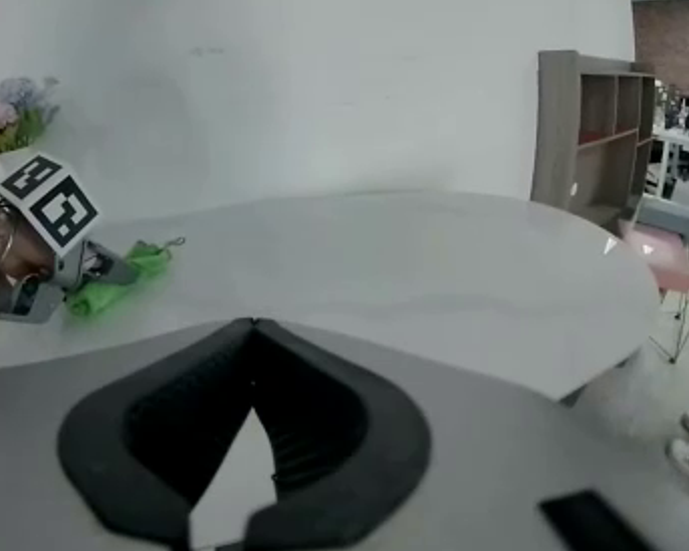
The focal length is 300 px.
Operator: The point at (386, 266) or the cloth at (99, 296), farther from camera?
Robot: point at (386, 266)
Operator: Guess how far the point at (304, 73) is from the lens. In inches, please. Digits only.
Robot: 19.4
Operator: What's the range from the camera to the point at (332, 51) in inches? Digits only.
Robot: 19.4
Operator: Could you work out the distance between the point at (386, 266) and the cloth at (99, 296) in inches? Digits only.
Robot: 13.8
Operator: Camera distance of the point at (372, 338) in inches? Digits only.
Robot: 11.8
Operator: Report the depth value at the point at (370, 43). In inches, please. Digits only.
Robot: 20.3
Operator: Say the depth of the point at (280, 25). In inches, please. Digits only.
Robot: 16.7
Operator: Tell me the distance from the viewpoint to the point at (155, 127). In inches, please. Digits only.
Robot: 16.9
